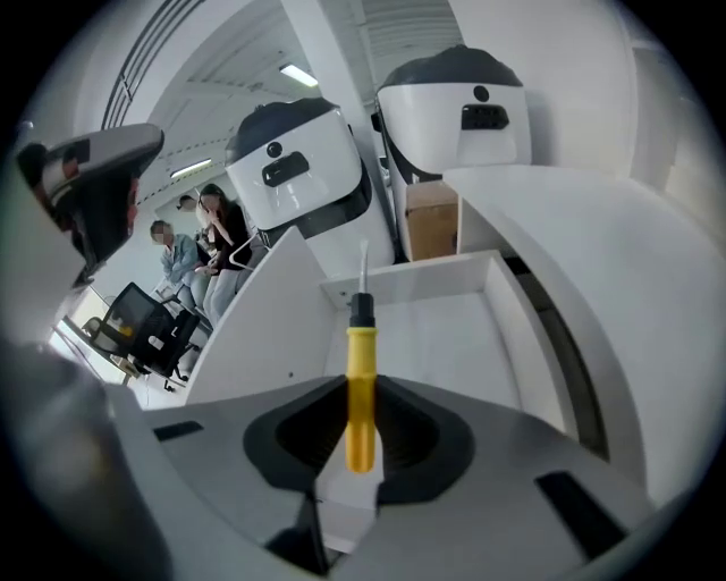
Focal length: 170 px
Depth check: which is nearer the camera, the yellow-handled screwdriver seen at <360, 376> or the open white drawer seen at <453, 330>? yellow-handled screwdriver
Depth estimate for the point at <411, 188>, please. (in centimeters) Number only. 37.1
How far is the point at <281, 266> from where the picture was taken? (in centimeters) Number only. 21.0
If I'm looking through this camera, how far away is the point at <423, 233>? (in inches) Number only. 13.5
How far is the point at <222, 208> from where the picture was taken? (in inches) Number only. 39.5
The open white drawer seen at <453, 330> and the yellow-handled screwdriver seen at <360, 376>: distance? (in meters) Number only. 0.201
